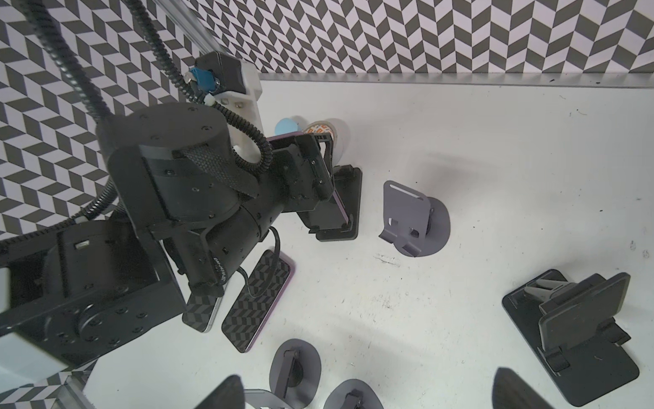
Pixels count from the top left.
Question: Verify: the spot at (156, 310) has smaller depth from the camera than the spot at (66, 204). Return a boolean.
Answer: true

Question: For this image, determine the depth of the spot at (330, 132). Give it in centimetres.
Answer: 49.8 cm

Question: From where this photo was taken, how far away is the spot at (264, 399)? Give it in centimetres.
Answer: 32.4 cm

Question: Measure the straight-line distance from the spot at (380, 160) to the spot at (66, 204). Give it in centimetres.
Answer: 58.5 cm

Question: How far away does the spot at (308, 352) sit from the point where this was shot? Give it in centimetres.
Answer: 38.2 cm

Question: Based on this photo, what's the distance between the spot at (330, 132) and the spot at (653, 218)? Give it in centimetres.
Answer: 43.2 cm

Question: The spot at (653, 218) or the spot at (380, 160), which one's closer?
Answer: the spot at (653, 218)

